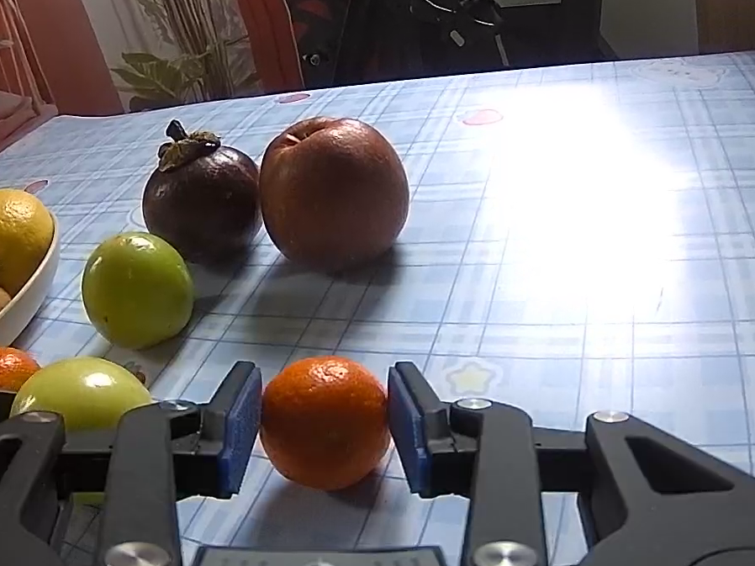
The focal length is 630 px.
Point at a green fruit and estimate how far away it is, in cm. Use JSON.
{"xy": [135, 281], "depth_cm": 23.1}
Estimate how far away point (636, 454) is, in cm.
7.8
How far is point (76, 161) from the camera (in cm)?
51.0
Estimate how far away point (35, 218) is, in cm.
30.7
